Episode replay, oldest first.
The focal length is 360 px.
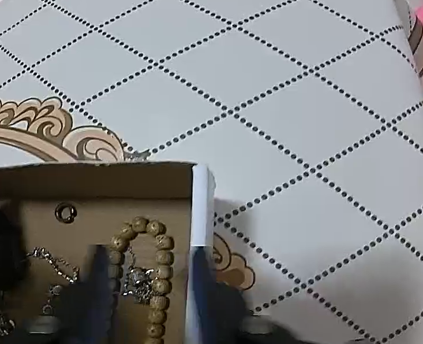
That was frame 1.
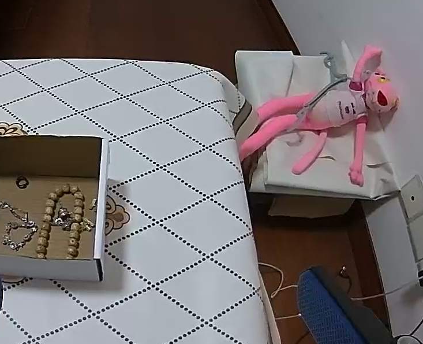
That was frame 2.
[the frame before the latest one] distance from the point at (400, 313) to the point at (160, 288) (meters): 0.147
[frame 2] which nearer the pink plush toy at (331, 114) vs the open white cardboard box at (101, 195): open white cardboard box
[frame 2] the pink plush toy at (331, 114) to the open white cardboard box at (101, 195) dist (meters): 0.660
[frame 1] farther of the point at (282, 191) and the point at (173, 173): point at (282, 191)
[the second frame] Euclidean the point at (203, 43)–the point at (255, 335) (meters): 1.127
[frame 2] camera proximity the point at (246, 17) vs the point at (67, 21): point at (67, 21)
